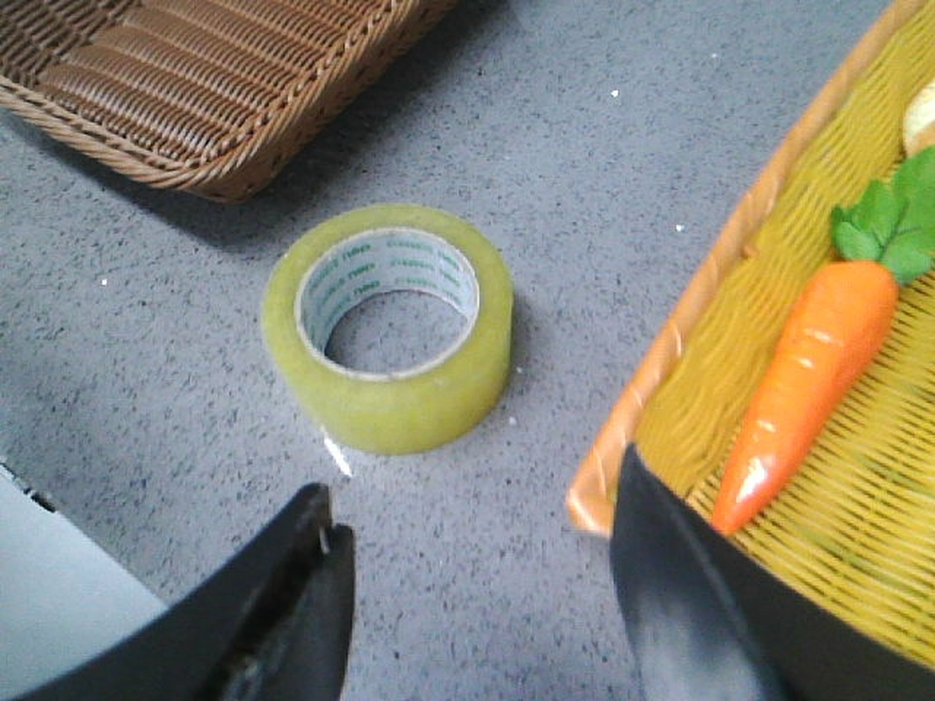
How wide must the gripper open to fit around the yellow tape roll?
A. 16.0 cm
B. 10.6 cm
B
